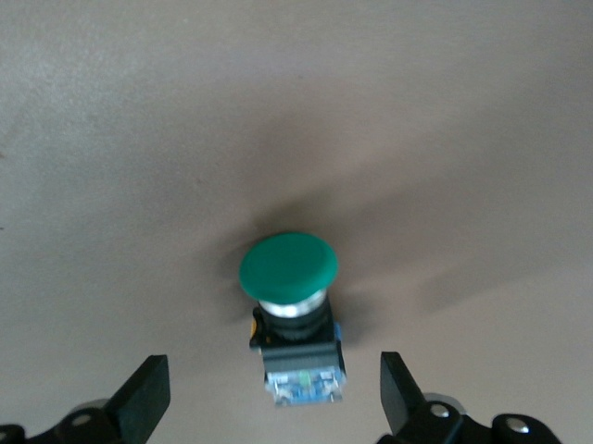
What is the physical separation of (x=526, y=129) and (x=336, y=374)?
12.6 centimetres

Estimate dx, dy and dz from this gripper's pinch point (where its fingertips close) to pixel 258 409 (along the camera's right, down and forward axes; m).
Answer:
(-0.014, 0.047, 0.047)

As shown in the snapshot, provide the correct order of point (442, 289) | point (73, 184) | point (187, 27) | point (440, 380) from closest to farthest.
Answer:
1. point (187, 27)
2. point (73, 184)
3. point (442, 289)
4. point (440, 380)

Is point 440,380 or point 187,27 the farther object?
point 440,380

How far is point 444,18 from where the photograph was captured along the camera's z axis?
0.117 metres

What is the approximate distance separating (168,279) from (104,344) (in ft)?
0.184

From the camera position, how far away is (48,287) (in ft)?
0.535

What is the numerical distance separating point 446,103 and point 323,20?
0.052 metres

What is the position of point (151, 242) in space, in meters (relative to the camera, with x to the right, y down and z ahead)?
(-0.064, 0.007, 0.154)

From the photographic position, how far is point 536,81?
0.127m

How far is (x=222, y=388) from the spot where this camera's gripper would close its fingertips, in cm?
5.7

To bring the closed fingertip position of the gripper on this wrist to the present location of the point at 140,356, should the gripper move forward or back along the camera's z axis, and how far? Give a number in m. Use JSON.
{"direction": "forward", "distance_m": 0.022}

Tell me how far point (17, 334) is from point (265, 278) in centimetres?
13.8

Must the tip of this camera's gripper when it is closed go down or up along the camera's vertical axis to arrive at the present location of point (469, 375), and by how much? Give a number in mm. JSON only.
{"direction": "down", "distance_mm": 23}

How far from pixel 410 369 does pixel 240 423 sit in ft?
0.351

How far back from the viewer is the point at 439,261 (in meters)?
0.164

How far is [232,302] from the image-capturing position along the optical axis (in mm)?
172

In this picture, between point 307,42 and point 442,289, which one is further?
point 442,289

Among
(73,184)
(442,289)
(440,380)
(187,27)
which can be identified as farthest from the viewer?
(440,380)

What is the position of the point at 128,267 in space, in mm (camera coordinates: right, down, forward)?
(-77, 19, 160)

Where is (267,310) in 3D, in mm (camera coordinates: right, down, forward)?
(-12, 33, 139)

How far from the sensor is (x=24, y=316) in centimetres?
17.1

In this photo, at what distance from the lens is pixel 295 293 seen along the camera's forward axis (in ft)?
0.425

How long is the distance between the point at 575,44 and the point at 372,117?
72 millimetres

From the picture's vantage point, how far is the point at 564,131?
136mm

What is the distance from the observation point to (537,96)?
130mm

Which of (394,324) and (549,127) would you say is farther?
(394,324)
